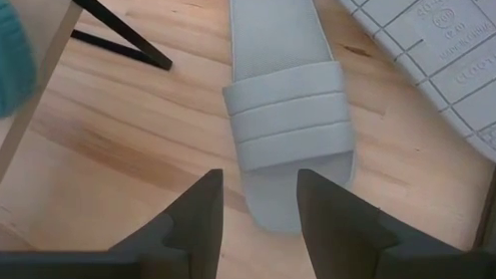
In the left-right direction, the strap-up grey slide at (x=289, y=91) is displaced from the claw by 3.1 cm right.
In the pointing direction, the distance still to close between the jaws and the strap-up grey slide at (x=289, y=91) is 14.8 cm.
